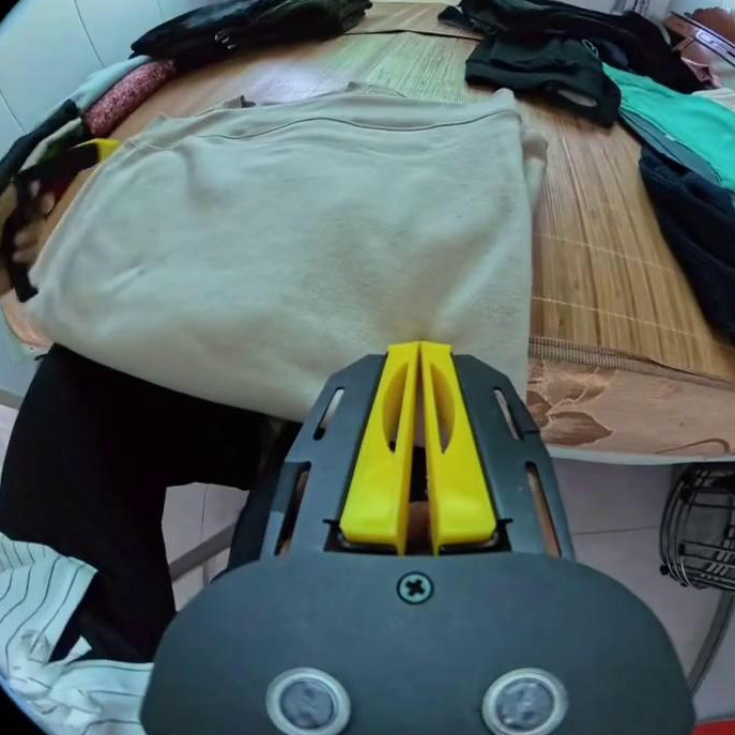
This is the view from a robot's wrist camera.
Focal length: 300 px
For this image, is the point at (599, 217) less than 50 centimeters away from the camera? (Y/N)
Y
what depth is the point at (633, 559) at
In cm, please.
55.3 centimeters
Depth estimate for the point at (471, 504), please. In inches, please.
2.5 inches
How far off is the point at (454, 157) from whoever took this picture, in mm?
211 millimeters
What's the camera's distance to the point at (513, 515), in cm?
5.8 centimeters
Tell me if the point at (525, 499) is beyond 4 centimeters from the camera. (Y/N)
Y
